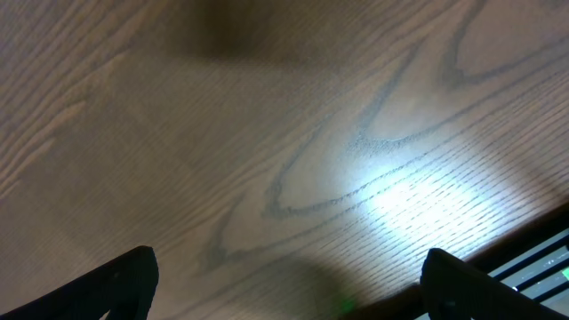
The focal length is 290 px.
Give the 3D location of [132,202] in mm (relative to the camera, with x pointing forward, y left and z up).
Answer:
(323, 174, -46)

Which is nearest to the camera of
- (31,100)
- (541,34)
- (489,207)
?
(541,34)

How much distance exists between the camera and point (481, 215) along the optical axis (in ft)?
0.913

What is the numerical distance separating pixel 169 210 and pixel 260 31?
0.210 m

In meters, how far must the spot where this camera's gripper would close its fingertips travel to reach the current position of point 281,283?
0.252

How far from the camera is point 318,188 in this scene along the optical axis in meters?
0.292

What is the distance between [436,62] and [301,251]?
0.738ft

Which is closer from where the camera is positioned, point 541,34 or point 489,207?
point 541,34

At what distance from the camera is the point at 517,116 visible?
0.830 ft

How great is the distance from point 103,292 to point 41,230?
38.1cm

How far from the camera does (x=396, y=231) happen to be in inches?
11.54

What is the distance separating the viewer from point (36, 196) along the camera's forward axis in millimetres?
337

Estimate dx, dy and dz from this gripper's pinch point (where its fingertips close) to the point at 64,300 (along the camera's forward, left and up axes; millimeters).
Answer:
(-35, 46, 4)

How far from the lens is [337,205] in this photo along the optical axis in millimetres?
294

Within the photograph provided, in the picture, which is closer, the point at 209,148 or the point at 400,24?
the point at 400,24

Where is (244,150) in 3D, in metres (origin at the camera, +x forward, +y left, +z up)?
(0.292, 0.043, 0.010)

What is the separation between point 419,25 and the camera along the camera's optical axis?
24.5 cm

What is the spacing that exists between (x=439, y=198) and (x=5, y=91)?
466mm

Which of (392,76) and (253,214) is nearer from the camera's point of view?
(392,76)

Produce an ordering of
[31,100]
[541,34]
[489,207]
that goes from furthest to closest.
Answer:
1. [31,100]
2. [489,207]
3. [541,34]

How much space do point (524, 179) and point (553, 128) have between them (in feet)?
0.162

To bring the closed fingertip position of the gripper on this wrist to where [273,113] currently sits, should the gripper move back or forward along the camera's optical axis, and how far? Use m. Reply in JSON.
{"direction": "forward", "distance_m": 0.184}

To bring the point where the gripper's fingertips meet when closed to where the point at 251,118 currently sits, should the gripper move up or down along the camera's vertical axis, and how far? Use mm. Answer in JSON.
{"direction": "up", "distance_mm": 75}

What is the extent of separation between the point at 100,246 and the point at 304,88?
0.303m

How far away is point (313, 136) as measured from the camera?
280 mm

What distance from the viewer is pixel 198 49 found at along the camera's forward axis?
0.273 meters

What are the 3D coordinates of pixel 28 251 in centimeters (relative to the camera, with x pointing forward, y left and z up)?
(35.9, 32.5, -11.3)
